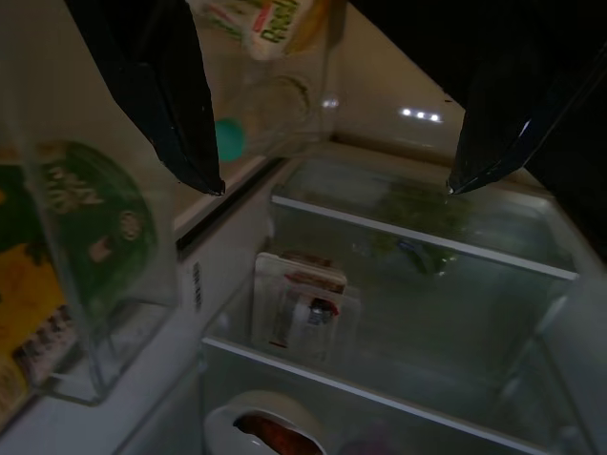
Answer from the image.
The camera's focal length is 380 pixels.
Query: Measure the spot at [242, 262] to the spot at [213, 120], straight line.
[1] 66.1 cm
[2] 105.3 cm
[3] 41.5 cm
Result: 3
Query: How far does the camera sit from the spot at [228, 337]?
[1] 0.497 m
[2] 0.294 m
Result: 1
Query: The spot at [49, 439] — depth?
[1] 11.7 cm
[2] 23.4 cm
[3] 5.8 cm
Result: 2
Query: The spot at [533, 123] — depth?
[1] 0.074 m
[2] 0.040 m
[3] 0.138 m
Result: 1
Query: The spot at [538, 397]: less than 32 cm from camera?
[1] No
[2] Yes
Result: 1
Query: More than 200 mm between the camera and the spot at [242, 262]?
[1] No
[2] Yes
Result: 2
